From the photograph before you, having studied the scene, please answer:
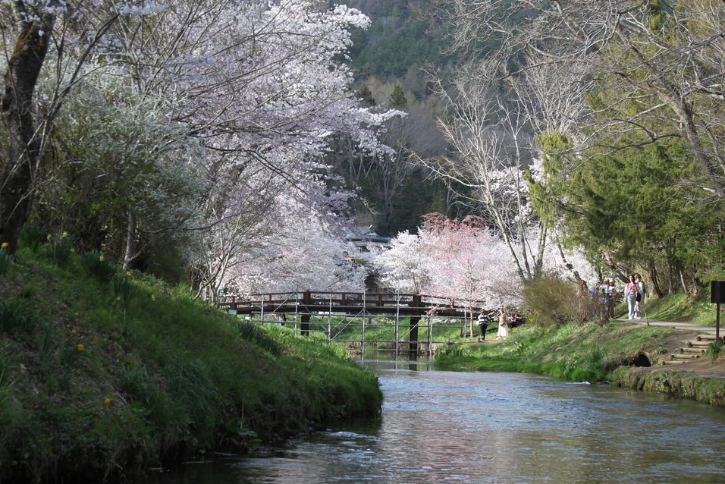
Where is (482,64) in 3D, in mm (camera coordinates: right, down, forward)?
(2639, -3886, 20317)

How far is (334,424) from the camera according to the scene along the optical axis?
545 inches

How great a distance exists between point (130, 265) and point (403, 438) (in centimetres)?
664

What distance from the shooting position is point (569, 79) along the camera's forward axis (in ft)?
63.4

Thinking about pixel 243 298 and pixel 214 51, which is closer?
pixel 214 51

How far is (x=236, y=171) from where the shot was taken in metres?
22.4

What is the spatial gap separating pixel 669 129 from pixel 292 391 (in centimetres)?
2001

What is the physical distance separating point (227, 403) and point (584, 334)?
75.3 feet

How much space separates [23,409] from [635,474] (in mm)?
6479

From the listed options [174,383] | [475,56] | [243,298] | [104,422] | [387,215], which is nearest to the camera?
[104,422]

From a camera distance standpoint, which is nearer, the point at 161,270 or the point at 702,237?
the point at 161,270

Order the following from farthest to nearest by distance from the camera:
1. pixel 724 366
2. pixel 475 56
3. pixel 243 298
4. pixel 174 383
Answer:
pixel 243 298 → pixel 475 56 → pixel 724 366 → pixel 174 383

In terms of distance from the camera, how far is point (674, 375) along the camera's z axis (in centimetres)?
2156

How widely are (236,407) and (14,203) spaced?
356 centimetres

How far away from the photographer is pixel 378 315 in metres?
41.7

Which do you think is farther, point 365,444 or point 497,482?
point 365,444

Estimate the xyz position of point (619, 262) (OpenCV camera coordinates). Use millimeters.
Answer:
(10083, 788, 36051)

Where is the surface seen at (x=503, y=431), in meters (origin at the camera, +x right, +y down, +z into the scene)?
(2.10, 2.83, 13.72)

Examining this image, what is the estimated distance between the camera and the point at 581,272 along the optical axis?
42882mm

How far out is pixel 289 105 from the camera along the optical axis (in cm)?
1887

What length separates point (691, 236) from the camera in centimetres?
3003

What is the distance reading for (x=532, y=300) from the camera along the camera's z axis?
1409 inches

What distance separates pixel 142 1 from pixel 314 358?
6866 mm
